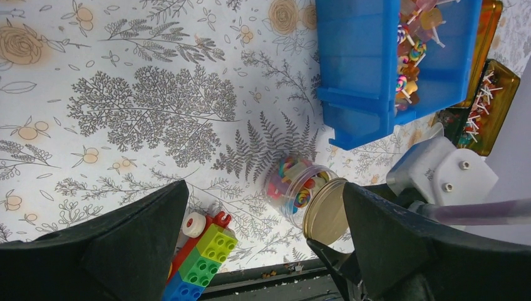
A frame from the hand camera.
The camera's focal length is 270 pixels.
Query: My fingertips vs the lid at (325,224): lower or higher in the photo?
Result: higher
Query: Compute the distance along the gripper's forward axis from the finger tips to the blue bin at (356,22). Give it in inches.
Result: 7.7
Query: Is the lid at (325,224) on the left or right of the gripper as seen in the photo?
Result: right
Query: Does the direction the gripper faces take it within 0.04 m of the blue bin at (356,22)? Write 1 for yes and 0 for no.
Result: 0
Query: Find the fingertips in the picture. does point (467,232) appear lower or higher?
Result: lower
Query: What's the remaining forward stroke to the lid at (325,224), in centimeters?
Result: 5.1
